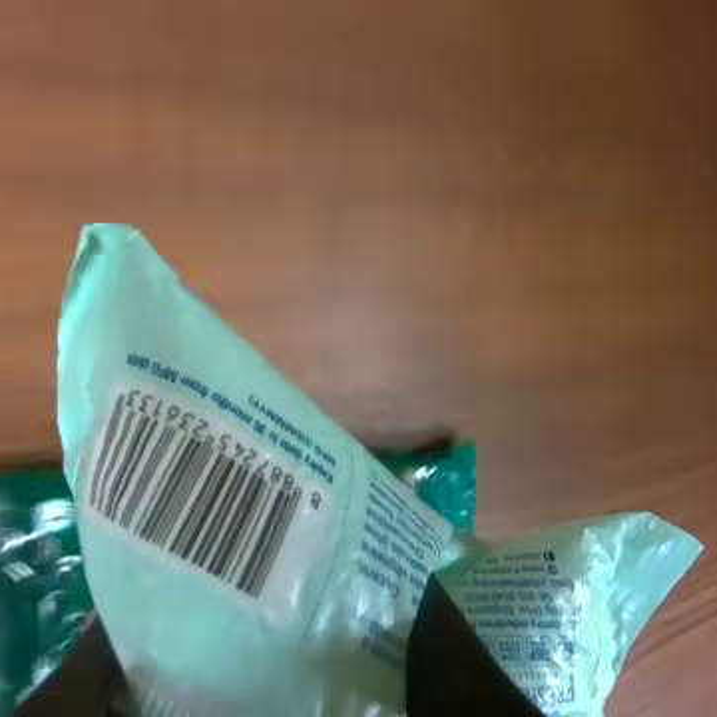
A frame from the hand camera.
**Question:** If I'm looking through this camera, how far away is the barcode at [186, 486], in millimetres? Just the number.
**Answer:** 70

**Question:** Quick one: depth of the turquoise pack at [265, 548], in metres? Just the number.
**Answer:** 0.07

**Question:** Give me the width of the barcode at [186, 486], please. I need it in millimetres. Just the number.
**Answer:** 14

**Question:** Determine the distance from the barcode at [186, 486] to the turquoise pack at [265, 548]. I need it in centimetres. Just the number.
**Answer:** 1

